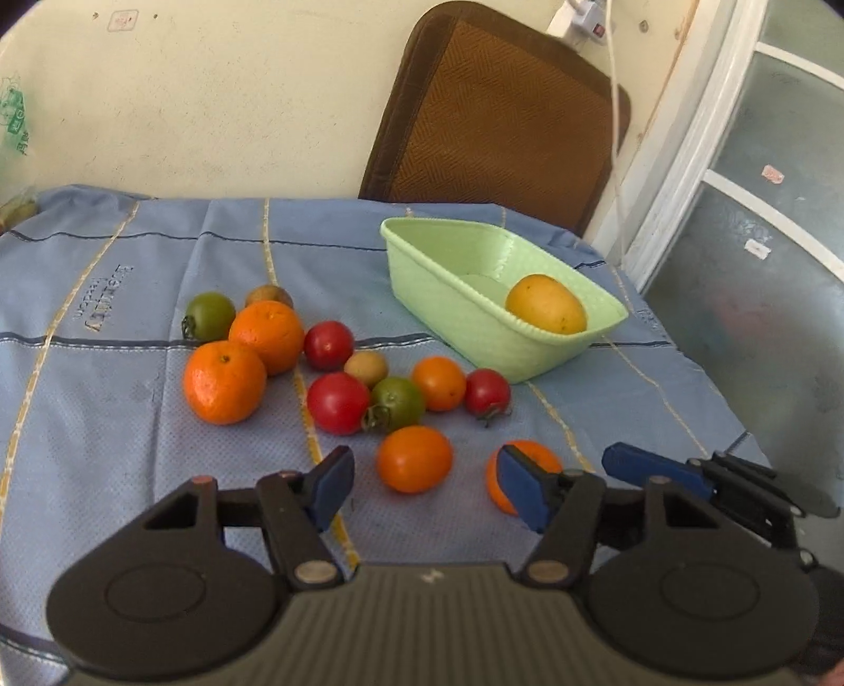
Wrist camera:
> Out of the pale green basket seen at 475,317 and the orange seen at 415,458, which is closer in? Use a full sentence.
Of the orange seen at 415,458 and the pale green basket seen at 475,317, the one nearer the lens is the orange.
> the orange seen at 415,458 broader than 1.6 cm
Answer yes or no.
Yes
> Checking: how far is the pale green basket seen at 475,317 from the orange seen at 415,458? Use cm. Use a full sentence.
A string stretched from the pale green basket seen at 475,317 to the orange seen at 415,458 would measure 10.6 cm.
